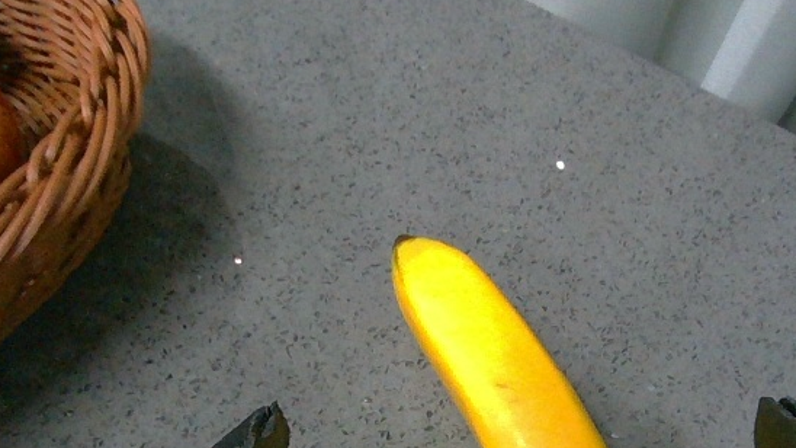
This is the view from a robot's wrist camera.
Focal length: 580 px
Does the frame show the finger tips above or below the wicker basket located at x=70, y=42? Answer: In the frame, the finger tips are below the wicker basket located at x=70, y=42.
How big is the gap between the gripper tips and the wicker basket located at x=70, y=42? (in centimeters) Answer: That's about 26.3cm.
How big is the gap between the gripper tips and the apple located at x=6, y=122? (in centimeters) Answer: That's about 21.4cm.
